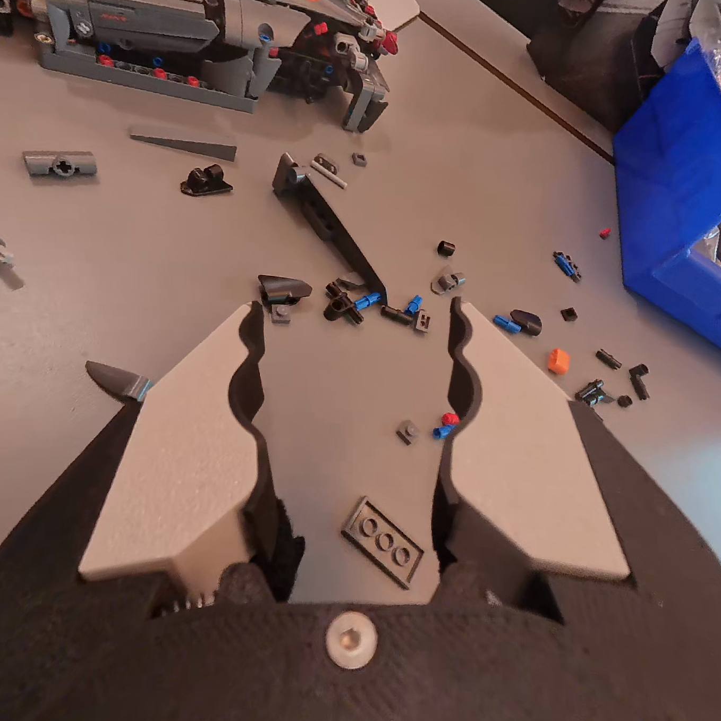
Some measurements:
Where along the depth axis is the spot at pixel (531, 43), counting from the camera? Around 49.8 centimetres
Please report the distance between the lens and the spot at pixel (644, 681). Around 5.1 centimetres
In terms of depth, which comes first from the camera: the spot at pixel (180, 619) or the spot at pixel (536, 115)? The spot at pixel (180, 619)
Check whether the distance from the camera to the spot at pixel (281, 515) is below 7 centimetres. No
